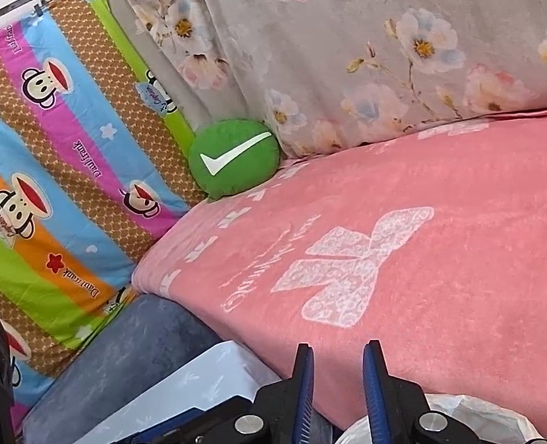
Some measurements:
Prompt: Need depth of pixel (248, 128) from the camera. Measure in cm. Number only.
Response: 134.3

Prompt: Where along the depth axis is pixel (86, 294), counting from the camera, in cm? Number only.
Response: 109.0

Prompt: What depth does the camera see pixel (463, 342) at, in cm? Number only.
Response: 31.7

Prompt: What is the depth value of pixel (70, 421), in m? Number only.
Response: 0.713

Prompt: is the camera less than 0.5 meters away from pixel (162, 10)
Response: No.

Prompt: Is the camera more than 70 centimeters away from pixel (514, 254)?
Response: No.

